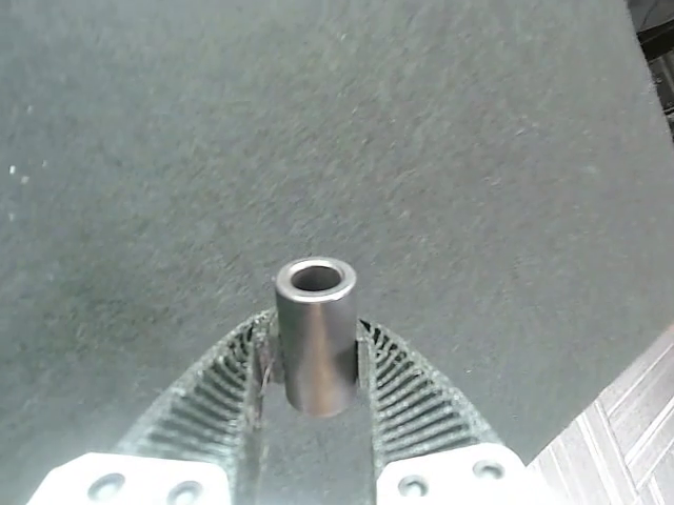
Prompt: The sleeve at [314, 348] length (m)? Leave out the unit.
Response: 0.040

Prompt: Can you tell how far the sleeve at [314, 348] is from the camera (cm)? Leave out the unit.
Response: 11.2

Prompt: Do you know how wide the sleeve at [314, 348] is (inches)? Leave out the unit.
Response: 0.7

